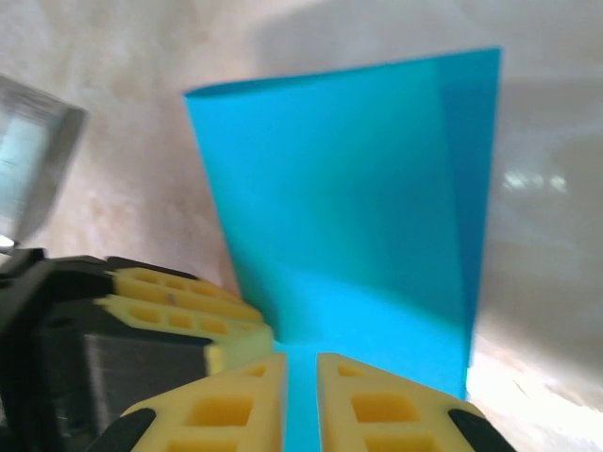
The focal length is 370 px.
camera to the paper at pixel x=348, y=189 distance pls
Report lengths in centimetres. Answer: Its depth is about 12.1 centimetres.
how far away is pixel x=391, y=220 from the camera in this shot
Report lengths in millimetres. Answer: Pixel x=391, y=220 sits about 113 millimetres away.
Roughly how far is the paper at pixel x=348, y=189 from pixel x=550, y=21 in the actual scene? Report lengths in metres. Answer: That's roughly 0.065 metres.
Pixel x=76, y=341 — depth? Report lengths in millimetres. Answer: Approximately 96 millimetres.
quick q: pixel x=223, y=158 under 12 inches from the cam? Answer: Yes.
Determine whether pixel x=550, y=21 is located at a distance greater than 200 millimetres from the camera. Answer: No.
